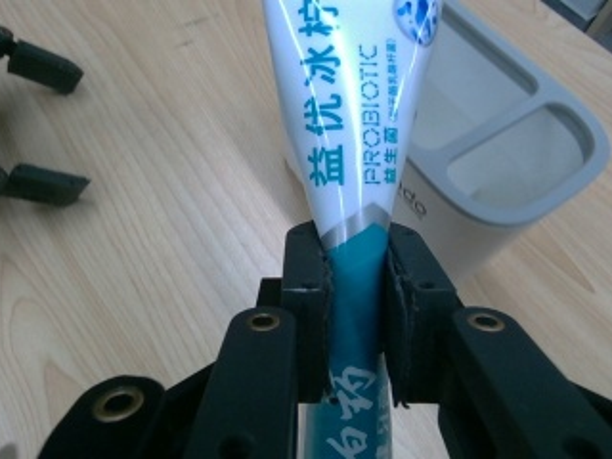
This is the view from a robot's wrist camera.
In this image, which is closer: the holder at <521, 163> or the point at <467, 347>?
The point at <467, 347>.

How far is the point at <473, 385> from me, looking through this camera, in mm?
61 millimeters.

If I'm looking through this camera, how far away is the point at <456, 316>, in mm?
72 millimeters.

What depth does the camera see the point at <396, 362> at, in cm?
8.3 centimeters.

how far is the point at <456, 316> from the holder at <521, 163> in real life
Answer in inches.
5.8 inches.

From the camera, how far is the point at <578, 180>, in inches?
5.8 inches.

